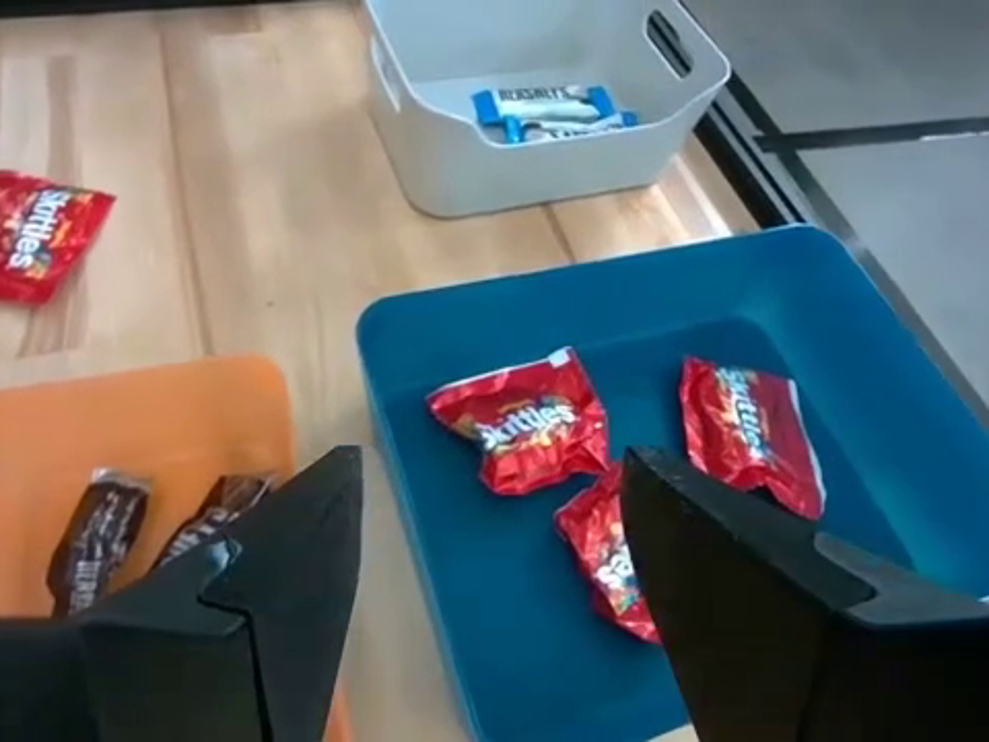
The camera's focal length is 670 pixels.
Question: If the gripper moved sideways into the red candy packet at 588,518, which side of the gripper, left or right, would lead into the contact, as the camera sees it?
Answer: Right

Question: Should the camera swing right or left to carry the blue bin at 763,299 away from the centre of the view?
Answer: Left

